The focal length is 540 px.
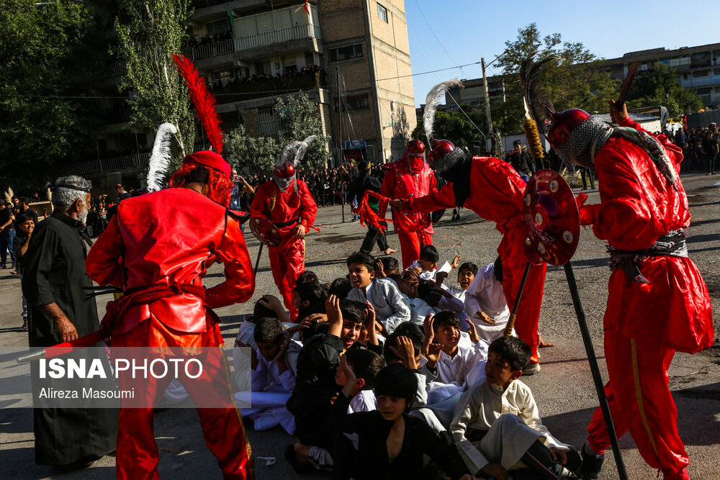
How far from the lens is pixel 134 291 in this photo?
2.69 meters

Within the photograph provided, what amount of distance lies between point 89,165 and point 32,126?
4723 mm

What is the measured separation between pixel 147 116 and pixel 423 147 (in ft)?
73.0

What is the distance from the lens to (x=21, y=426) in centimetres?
436

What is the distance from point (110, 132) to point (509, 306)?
34.6 m

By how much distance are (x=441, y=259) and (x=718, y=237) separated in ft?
13.9

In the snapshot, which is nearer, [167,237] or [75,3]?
[167,237]

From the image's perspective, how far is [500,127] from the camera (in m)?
29.2

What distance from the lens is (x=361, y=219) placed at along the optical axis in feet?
30.7

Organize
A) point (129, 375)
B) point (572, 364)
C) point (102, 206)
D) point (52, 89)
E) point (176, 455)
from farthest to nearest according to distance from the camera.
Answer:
1. point (52, 89)
2. point (102, 206)
3. point (572, 364)
4. point (176, 455)
5. point (129, 375)

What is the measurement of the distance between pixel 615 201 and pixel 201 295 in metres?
2.09

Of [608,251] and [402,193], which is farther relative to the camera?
[402,193]

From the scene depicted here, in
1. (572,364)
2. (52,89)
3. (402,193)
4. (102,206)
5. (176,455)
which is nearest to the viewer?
(176,455)

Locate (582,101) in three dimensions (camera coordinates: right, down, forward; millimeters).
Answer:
(11160, -6982, 27125)

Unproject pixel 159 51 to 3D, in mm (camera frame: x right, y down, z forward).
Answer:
(-9837, -9254, 26484)

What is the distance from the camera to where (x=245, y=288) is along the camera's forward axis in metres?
3.01

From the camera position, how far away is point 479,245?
10016mm

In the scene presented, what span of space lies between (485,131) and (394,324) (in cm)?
3100

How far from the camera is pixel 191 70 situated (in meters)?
4.59

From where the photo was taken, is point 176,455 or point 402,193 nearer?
point 176,455

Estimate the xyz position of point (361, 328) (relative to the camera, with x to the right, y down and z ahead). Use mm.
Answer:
(8, 690, 4207)

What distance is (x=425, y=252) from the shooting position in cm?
667

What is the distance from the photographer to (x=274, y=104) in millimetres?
29891
